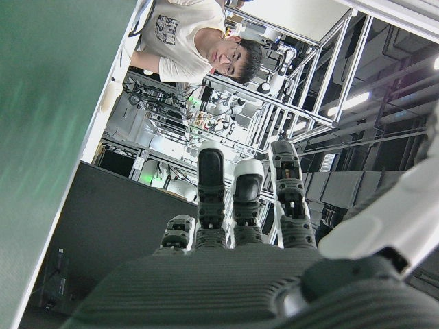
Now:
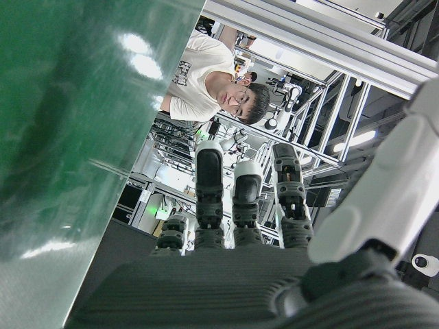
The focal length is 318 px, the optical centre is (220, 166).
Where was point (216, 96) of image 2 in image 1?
[206, 55]
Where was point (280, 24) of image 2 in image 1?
out of view
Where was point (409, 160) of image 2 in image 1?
moved
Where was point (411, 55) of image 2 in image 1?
out of view
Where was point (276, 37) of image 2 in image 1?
out of view
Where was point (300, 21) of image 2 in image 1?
out of view
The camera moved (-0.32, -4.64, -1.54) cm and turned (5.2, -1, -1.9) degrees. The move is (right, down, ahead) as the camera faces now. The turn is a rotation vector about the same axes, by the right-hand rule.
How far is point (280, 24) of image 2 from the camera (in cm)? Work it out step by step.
Same point in image 1: out of view, so can't triangulate
Depth ≈ 47.5 cm
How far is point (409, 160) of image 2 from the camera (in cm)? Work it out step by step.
Same point in image 1: it moved, so can't triangulate
Depth ≈ 7.2 cm
